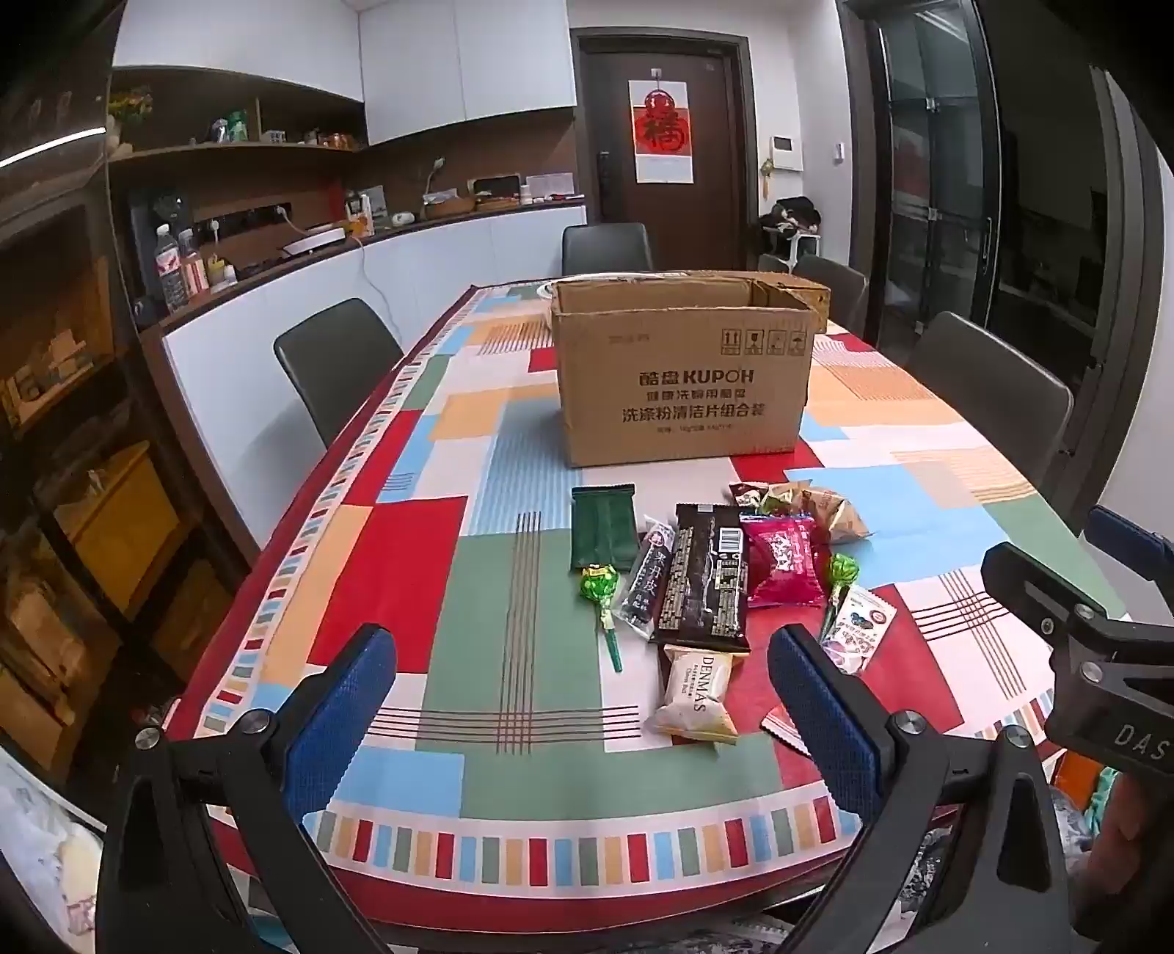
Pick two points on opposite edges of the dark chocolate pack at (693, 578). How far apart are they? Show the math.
Actual size ≈ 5.8 cm
Edge pixels: (662, 577), (747, 580)
Size in the image = √((747 - 662)² + (580 - 577)²) = 85 px
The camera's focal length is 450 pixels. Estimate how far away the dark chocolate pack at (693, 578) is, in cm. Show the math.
Distance = focal length × actual size / size in the image = 450 × 5.8 / 85 = 30.7 cm
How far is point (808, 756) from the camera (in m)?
0.196
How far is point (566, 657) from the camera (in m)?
0.271
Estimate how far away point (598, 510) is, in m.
0.367
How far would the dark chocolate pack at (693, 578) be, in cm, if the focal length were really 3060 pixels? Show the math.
Distance = focal length × actual size / size in the image = 3060 × 5.8 / 85 = 208.8 cm
